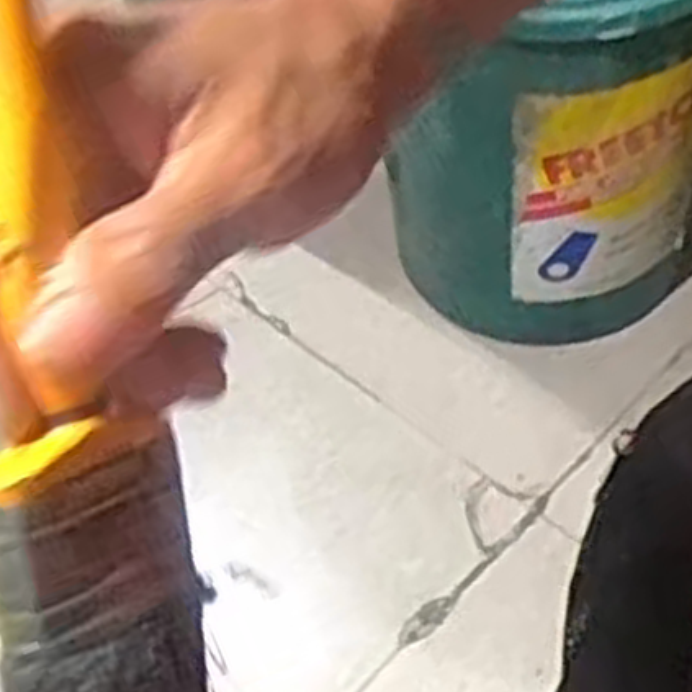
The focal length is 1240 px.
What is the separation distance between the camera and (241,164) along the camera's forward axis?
0.245m

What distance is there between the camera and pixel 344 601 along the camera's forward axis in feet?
4.356

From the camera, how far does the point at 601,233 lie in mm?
1392

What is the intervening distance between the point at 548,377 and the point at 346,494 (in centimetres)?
29.9

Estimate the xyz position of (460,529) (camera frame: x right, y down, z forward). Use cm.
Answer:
(12.2, 19.8, 138.8)

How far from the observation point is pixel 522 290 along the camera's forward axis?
141.0 cm

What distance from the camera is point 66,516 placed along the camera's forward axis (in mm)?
245

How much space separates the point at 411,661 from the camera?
1.310 meters

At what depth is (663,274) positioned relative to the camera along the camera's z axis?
1.510 metres

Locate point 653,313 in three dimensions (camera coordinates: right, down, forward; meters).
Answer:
(0.368, -0.042, 1.539)

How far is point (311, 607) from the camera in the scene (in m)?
1.317

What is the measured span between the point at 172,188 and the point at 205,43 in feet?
0.124

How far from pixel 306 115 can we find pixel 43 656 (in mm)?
122

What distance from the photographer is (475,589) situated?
1.354 metres

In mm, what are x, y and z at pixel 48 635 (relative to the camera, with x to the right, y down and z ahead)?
(-59, 57, 244)
